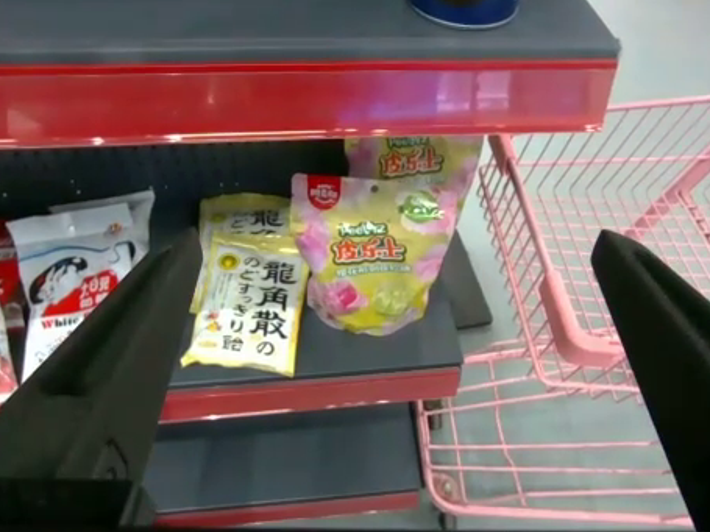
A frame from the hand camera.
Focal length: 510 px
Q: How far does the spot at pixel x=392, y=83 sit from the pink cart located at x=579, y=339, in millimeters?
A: My estimate is 265 millimeters.
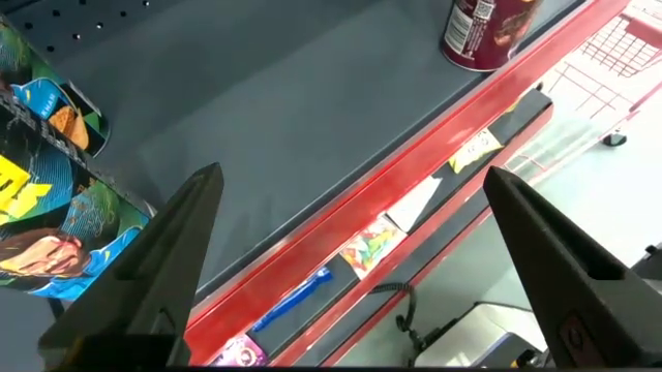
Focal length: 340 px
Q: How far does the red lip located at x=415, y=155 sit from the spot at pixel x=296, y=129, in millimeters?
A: My estimate is 97 millimeters.
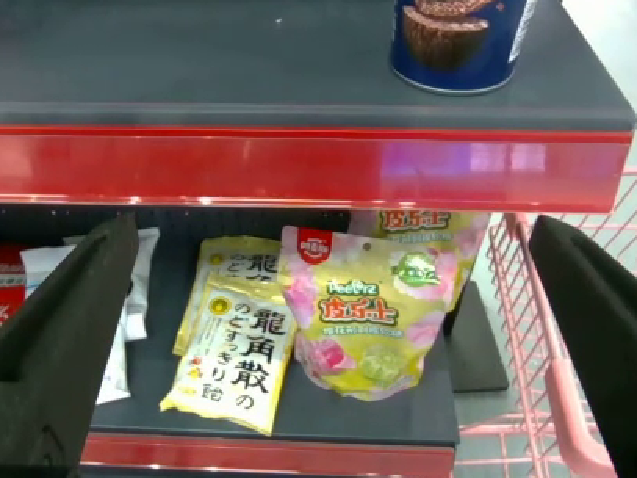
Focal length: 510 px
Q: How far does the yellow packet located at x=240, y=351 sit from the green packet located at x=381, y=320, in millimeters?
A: My estimate is 185 millimeters.
